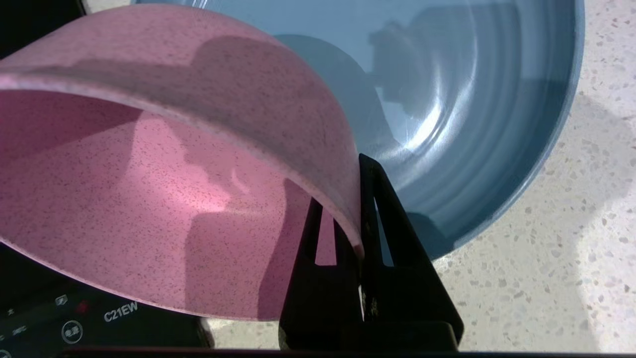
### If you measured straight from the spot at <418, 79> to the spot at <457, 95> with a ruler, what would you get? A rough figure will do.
2 centimeters

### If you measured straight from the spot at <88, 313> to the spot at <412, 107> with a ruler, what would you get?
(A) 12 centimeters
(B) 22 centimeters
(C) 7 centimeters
B

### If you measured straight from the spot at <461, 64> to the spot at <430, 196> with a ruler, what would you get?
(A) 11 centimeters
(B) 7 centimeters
B

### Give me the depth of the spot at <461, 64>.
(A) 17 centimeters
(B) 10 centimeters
A

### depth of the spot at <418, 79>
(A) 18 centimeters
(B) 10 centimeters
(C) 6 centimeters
A

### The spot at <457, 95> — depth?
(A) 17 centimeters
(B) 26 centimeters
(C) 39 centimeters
A

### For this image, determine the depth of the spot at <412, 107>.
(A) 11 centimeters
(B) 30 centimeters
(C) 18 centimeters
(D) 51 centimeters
C

